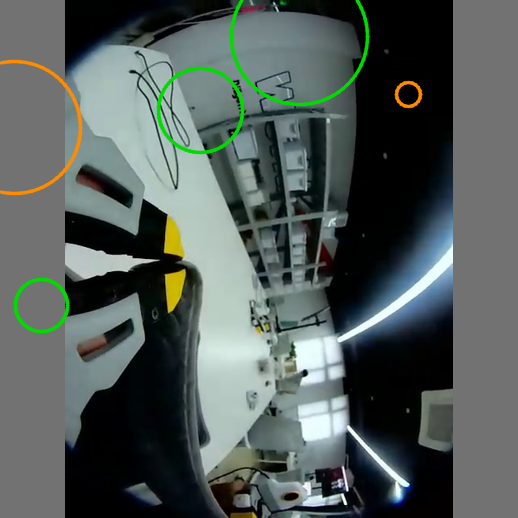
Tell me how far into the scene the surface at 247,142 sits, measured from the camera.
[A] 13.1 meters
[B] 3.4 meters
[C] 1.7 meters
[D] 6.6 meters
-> [C] 1.7 meters
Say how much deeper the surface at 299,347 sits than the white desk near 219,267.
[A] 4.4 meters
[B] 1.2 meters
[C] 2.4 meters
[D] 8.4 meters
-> [A] 4.4 meters
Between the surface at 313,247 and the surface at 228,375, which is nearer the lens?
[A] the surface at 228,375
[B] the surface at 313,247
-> [A] the surface at 228,375
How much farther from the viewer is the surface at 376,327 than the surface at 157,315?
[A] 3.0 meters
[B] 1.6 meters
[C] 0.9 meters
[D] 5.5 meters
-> [A] 3.0 meters
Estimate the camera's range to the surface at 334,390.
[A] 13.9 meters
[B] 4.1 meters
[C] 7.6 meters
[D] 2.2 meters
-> [B] 4.1 meters
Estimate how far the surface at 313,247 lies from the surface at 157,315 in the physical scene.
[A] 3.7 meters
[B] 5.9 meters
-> [A] 3.7 meters
